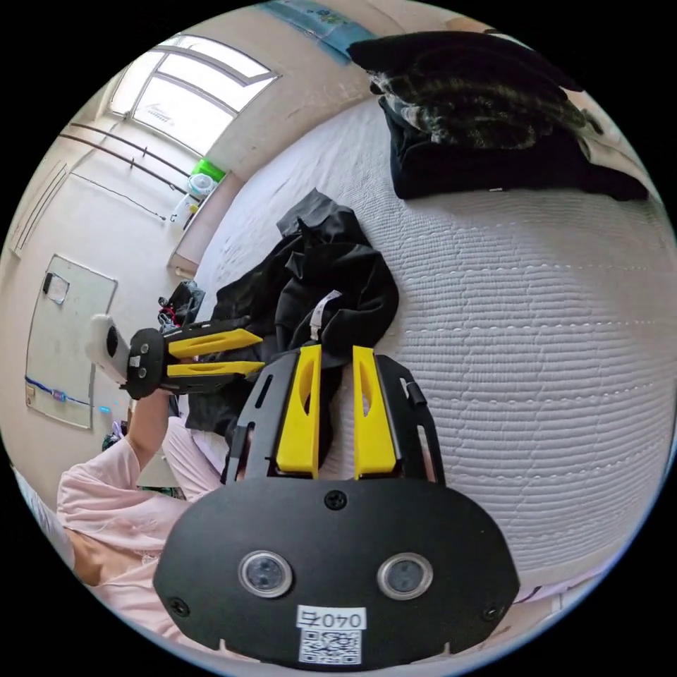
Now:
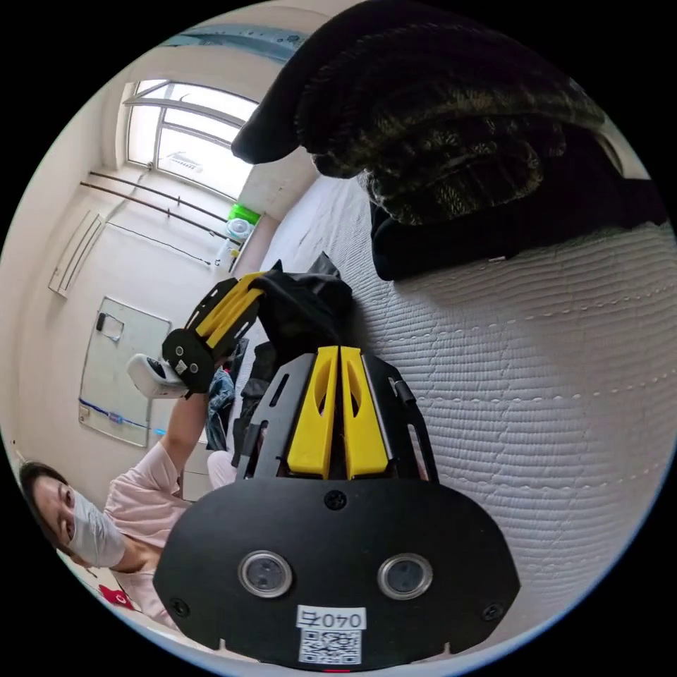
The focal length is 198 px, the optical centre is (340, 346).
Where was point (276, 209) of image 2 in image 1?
[243, 168]
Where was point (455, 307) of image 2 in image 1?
[467, 214]
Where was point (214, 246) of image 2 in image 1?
[172, 201]
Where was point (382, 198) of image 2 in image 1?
[437, 118]
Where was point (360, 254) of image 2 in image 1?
[362, 186]
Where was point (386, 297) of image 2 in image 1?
[398, 211]
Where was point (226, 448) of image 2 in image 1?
[178, 413]
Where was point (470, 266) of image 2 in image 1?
[475, 193]
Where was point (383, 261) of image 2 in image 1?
[403, 180]
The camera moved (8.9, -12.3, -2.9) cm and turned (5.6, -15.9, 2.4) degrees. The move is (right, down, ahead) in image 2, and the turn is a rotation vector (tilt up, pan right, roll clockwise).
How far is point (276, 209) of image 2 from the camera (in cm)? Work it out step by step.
Match in image 1: (243, 168)
Lens distortion: too large to triangulate
Depth by eye: about 185.0 cm
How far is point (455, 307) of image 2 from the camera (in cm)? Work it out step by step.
Match in image 1: (467, 214)
Lens distortion: too large to triangulate
Depth by eye: about 18.9 cm
